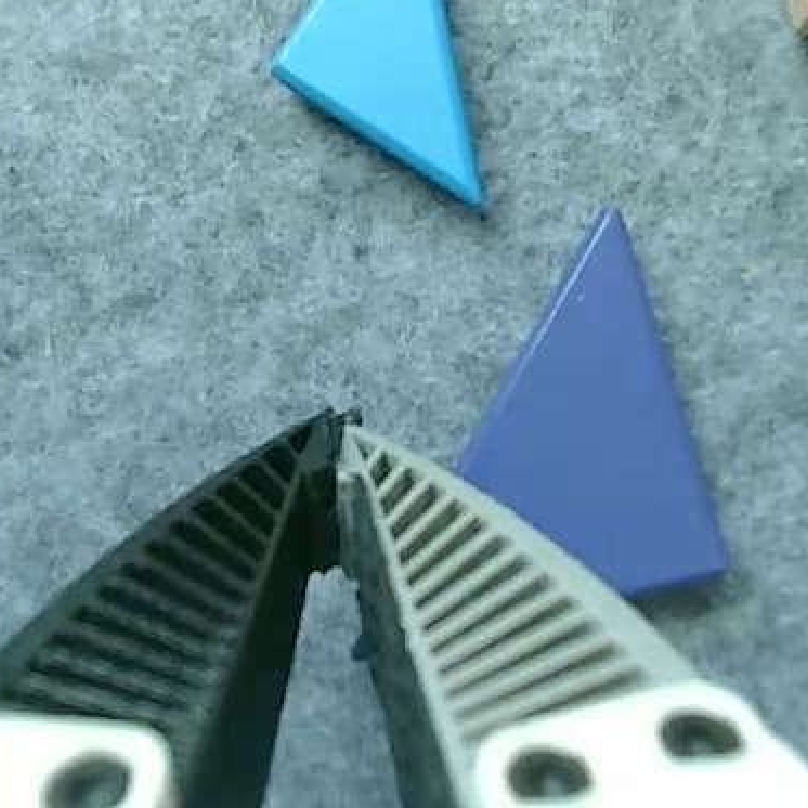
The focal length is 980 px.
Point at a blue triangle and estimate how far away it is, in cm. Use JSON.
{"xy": [367, 55], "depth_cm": 12.8}
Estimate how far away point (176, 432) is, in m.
0.14
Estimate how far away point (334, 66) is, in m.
0.13
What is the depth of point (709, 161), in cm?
12.8
